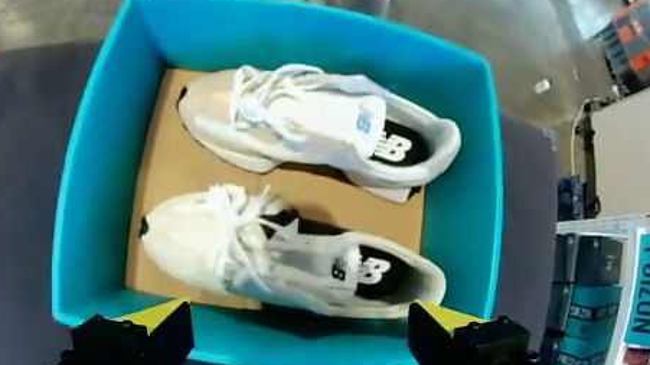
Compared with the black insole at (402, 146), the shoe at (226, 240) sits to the left in the photo.
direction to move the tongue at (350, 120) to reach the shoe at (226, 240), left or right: left
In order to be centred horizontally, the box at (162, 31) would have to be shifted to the right.
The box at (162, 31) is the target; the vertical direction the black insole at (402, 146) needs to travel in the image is up.
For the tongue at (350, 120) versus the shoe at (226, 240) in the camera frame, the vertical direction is up.
